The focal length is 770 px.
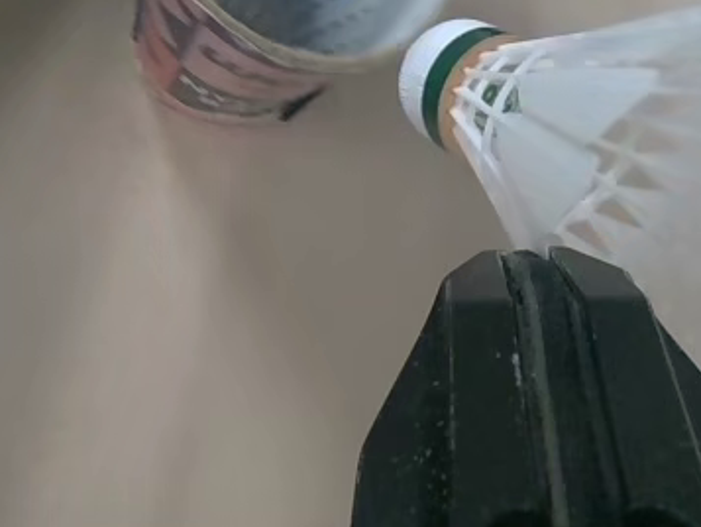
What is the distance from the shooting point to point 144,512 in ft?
0.762

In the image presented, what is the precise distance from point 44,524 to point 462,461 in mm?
193

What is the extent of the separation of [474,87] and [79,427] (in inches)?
6.42

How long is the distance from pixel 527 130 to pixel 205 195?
0.179 metres

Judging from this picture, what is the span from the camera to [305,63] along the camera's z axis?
18.4 centimetres

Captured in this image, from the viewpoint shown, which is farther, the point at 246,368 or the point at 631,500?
the point at 246,368

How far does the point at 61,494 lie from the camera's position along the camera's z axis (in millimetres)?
227

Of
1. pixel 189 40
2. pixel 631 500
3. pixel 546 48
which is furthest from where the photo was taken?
pixel 189 40

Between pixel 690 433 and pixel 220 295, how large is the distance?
8.57 inches

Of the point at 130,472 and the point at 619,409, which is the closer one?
the point at 619,409

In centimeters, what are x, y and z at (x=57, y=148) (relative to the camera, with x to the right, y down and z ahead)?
(-9.5, -3.8, 26.5)

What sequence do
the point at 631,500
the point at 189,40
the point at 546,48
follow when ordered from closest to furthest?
the point at 631,500
the point at 546,48
the point at 189,40

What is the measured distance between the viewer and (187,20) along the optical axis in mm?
192

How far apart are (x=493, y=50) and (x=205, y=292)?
15.5 centimetres

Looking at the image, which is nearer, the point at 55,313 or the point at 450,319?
the point at 450,319

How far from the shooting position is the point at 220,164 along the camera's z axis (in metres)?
0.285

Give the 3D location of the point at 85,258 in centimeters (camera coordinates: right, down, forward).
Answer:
(-8.2, -0.2, 25.5)

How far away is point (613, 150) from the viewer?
0.114 metres

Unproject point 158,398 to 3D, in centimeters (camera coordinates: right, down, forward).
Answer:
(-5.7, 4.0, 24.6)

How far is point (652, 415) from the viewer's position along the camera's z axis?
0.061m

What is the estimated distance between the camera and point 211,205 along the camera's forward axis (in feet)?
0.913

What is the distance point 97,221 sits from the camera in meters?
0.261

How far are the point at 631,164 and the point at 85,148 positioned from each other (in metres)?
0.205
